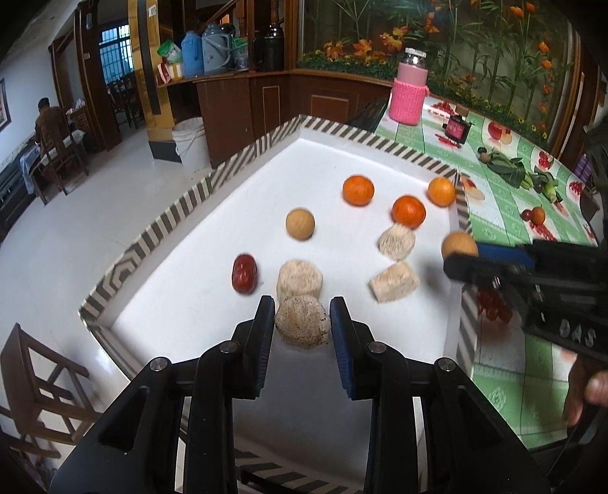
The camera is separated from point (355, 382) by 6.8 cm.
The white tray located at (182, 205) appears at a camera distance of 16.2 cm.
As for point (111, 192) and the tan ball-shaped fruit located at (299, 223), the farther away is point (111, 192).
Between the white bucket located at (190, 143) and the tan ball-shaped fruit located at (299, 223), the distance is 172.0 cm.
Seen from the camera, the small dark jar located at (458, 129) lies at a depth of 39.7 cm.
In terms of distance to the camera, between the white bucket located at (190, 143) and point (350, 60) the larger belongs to the white bucket located at (190, 143).
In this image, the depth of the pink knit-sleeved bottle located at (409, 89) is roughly 37.7 cm.
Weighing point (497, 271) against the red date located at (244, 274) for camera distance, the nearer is point (497, 271).
